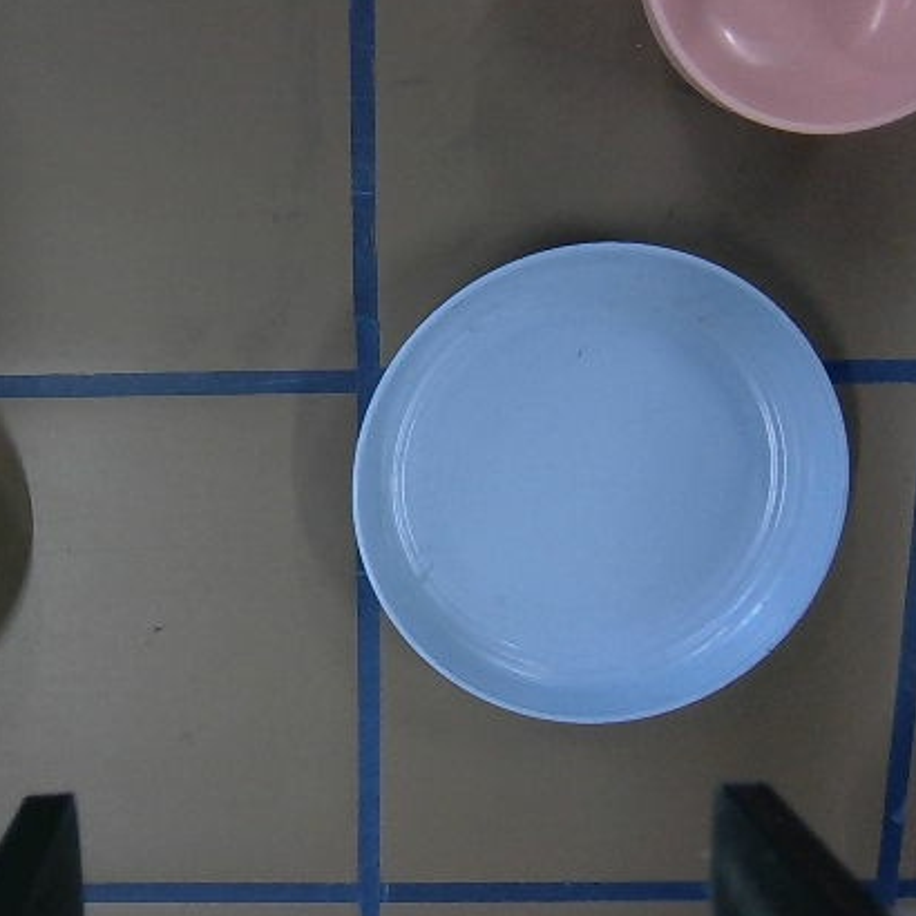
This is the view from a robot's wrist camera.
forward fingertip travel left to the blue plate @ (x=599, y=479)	29 centimeters
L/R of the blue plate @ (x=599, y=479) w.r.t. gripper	Right
